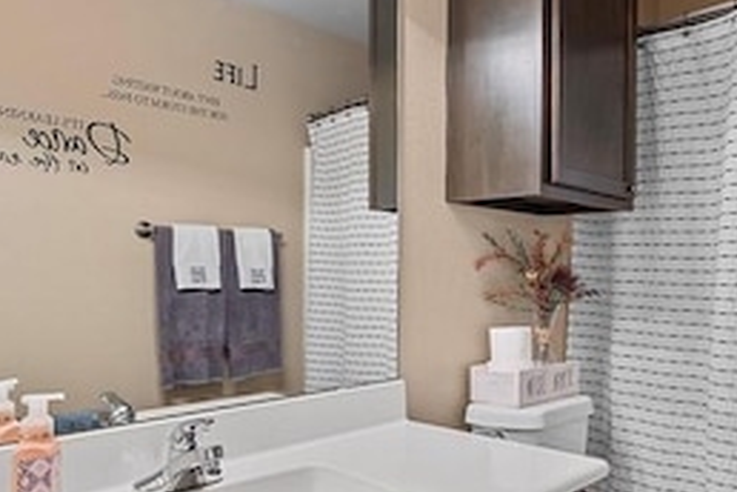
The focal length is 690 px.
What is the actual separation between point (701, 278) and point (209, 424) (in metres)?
1.61

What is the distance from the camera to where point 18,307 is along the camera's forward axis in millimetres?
1087

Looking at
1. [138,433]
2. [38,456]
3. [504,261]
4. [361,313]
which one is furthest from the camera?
[504,261]

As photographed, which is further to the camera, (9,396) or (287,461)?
(287,461)

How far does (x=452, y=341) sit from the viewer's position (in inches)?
71.4

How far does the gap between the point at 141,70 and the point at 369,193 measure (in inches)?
22.3

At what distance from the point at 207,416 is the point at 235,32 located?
722 mm

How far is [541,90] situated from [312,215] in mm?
651

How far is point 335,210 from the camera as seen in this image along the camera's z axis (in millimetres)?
1524

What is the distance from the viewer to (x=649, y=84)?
2.25m

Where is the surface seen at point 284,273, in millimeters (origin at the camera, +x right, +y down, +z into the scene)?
(-163, 61, 1430)

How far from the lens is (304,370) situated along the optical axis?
1458 mm

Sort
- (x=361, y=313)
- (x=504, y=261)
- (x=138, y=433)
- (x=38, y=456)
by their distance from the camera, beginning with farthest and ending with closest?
(x=504, y=261)
(x=361, y=313)
(x=138, y=433)
(x=38, y=456)

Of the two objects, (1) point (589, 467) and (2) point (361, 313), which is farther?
(2) point (361, 313)

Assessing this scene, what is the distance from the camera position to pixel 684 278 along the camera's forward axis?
7.02 feet

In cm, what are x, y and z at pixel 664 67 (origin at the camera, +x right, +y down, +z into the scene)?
(97, -57, 220)

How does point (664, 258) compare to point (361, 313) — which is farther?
point (664, 258)

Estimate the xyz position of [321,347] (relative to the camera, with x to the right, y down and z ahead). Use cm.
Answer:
(-9, 22, 149)

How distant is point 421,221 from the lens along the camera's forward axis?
174 cm

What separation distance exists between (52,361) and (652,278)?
1.80 metres

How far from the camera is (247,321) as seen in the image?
1.38 metres

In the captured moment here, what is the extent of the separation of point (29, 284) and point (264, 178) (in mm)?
470

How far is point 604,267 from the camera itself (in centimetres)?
231
